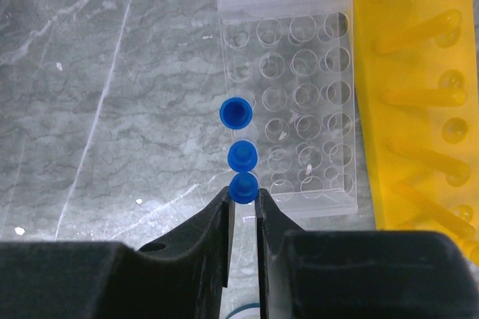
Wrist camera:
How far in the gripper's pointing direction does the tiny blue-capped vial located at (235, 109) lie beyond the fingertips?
0.9 cm

